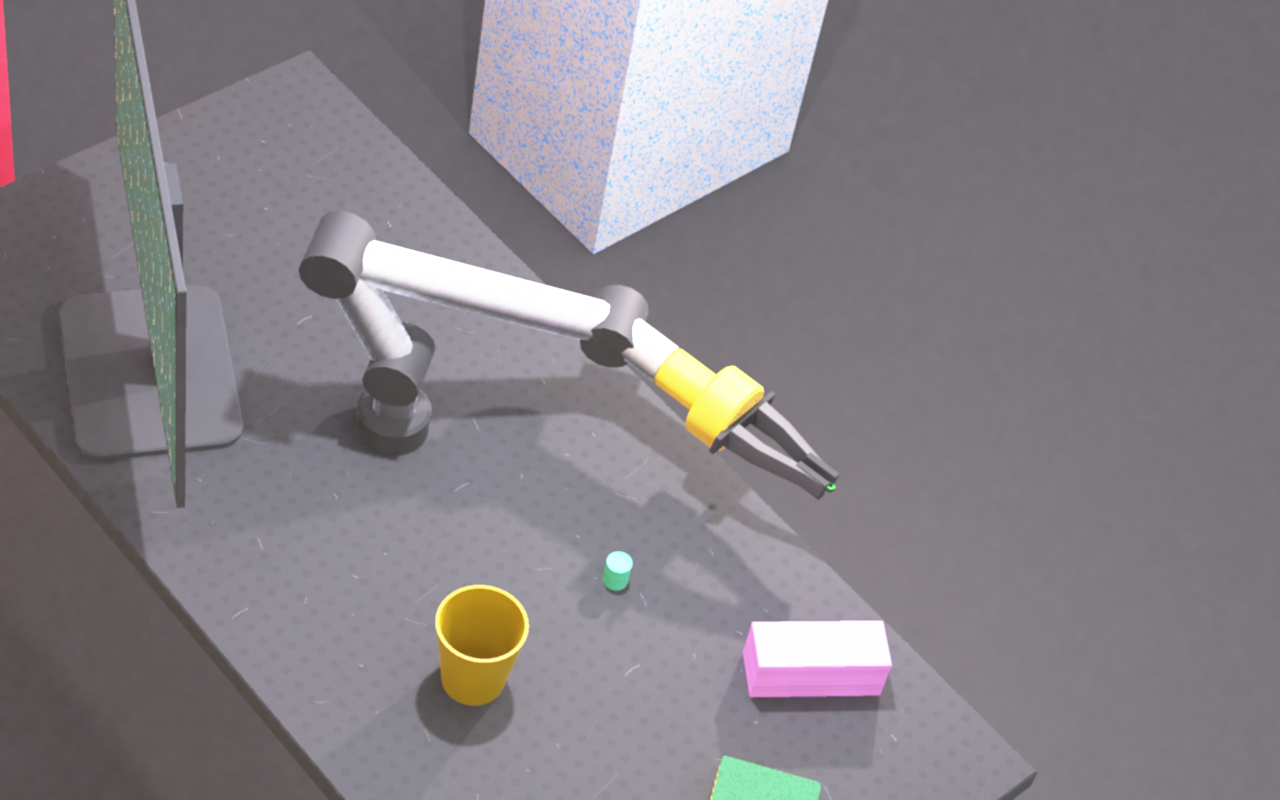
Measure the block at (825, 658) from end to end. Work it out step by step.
Real size ≈ 14.2 cm
Opposite edges: (744, 659), (889, 658)
Size in the image = √((889 - 744)² + (659 - 658)²) = 145 px
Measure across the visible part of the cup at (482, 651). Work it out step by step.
Real size ≈ 11.5 cm
Opposite edges: (482, 585), (482, 704)
Size in the image = 704 - 585 = 119 px
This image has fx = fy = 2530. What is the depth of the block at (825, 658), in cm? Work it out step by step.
Distance = focal length · real size / size in the image = 2530 · 14.2 / 145 = 247.8 cm
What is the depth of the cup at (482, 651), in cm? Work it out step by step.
Distance = focal length · real size / size in the image = 2530 · 11.5 / 119 = 244.5 cm
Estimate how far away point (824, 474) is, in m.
2.559
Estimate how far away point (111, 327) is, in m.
2.665
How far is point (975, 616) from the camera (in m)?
3.383
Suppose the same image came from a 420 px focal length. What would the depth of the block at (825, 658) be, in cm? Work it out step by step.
Distance = focal length · real size / size in the image = 420 · 14.2 / 145 = 41.1 cm
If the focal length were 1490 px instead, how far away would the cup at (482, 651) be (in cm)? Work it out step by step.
Distance = focal length · real size / size in the image = 1490 · 11.5 / 119 = 144.0 cm
